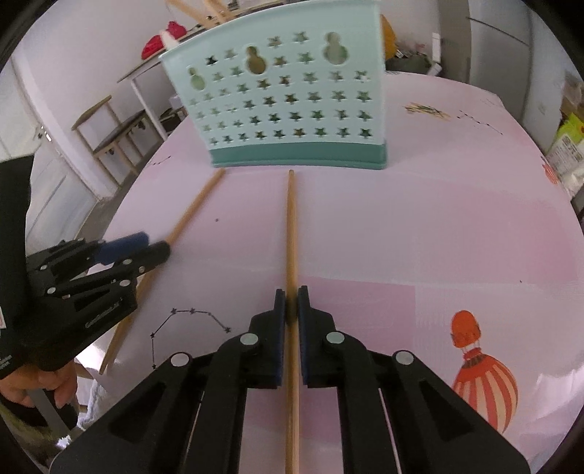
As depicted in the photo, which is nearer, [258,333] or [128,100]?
[258,333]

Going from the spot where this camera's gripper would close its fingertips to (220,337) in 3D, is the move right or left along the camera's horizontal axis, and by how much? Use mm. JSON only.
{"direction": "left", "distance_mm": 44}

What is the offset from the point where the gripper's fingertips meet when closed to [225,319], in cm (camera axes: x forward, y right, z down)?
(0.6, -4.2, 1.4)

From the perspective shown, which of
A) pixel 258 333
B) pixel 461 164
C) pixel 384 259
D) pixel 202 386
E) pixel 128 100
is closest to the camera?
pixel 202 386

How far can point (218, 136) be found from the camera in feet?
0.661

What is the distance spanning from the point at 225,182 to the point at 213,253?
0.085 metres

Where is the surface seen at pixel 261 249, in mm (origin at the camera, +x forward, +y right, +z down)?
(160, -20, 6)

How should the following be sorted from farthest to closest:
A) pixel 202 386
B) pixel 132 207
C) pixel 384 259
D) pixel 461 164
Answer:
pixel 132 207 > pixel 461 164 > pixel 384 259 > pixel 202 386

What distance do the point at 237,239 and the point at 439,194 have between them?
0.167 m

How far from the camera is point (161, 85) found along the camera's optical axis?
1.484 meters

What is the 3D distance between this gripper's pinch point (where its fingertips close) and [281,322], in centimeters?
3.9

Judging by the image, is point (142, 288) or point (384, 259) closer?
point (384, 259)

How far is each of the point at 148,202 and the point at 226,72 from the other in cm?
18.3

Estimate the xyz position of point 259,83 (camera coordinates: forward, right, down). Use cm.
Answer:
(14.3, -2.3, -12.3)

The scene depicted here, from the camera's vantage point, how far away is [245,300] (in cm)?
14.0

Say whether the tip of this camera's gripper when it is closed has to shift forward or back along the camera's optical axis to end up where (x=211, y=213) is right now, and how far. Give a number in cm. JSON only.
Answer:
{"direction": "forward", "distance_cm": 6.6}

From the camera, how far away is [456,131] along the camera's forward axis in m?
0.193

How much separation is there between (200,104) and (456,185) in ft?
0.794

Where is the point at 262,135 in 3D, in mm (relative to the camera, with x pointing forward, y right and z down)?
(188, -24, -96)

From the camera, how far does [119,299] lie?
0.093 meters

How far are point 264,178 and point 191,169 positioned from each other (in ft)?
0.368

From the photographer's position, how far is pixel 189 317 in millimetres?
141

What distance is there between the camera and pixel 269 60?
123mm

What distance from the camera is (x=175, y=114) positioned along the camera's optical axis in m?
1.510

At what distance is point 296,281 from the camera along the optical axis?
0.452 feet

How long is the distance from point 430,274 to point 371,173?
3.93 inches

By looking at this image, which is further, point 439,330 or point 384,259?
point 384,259
